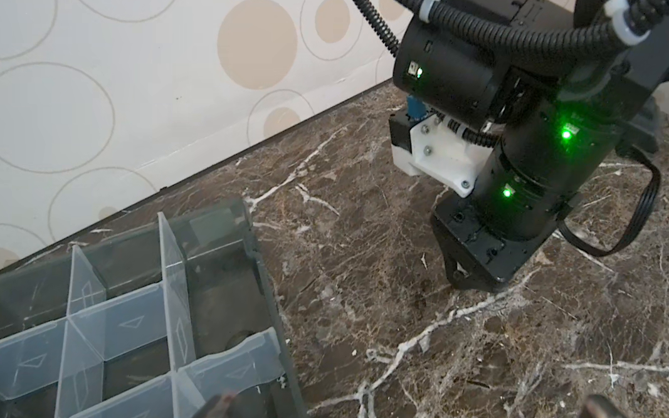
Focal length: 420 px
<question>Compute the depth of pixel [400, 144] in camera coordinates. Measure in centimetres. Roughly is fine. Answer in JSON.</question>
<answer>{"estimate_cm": 33}</answer>
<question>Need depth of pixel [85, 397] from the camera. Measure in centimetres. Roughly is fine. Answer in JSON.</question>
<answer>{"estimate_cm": 32}</answer>
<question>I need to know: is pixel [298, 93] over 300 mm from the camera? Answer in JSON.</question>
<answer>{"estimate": true}</answer>
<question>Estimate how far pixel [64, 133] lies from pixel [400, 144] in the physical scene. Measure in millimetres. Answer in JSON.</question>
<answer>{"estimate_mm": 347}</answer>
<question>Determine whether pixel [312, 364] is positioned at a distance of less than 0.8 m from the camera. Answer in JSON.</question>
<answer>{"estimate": true}</answer>
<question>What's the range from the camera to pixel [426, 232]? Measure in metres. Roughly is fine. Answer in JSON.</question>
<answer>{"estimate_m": 0.41}</answer>
